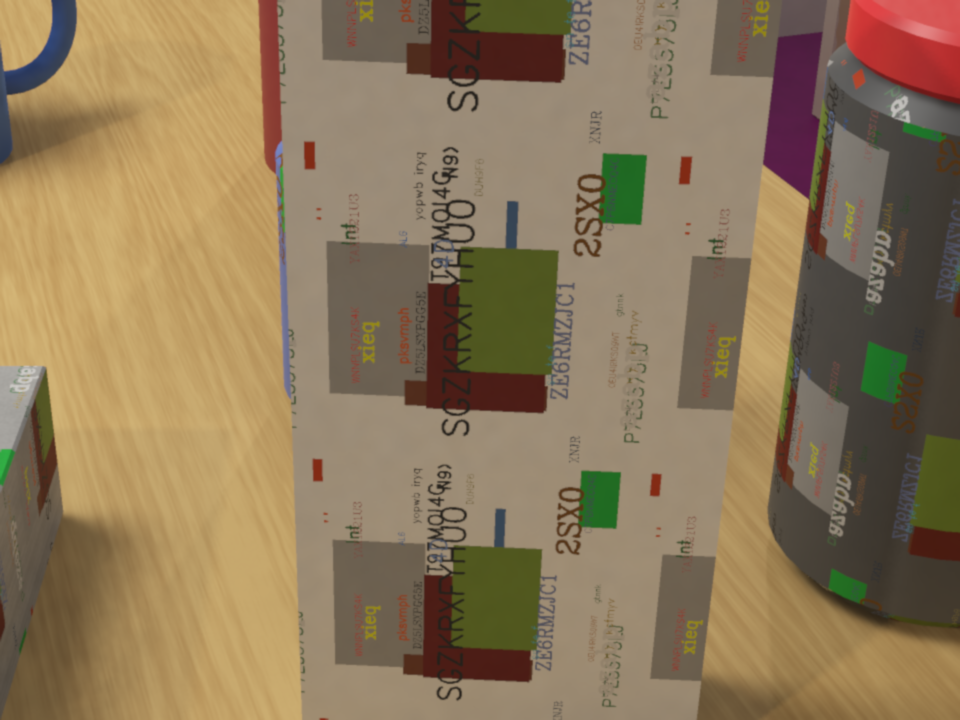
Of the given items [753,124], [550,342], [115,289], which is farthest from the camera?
[115,289]

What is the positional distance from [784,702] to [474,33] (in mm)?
187

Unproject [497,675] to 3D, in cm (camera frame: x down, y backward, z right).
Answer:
(6.9, -35.8, 0.4)

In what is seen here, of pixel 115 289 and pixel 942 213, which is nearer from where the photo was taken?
pixel 942 213

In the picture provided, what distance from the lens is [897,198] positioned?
1.200ft

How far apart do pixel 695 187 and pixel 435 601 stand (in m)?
0.107

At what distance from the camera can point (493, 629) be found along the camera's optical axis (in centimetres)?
35.2

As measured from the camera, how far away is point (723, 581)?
431 millimetres

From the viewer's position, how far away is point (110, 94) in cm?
73.1

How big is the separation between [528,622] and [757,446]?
0.159 metres

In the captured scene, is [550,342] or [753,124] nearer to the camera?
[753,124]

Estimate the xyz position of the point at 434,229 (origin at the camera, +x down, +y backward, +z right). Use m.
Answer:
(-0.024, -0.307, -0.008)

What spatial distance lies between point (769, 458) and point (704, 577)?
0.481 ft

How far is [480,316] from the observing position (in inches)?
12.42

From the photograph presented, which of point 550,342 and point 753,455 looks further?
point 753,455

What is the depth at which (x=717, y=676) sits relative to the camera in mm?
398

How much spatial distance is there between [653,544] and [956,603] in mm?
107

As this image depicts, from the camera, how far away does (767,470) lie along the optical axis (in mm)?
478

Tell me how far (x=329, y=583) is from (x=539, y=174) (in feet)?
0.338

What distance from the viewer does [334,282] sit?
1.027 ft

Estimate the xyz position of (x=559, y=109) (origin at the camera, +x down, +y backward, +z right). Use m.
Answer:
(-0.045, -0.294, 0.014)

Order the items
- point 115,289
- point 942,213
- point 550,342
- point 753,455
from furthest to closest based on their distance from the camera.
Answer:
1. point 115,289
2. point 753,455
3. point 942,213
4. point 550,342

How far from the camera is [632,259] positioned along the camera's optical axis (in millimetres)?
308
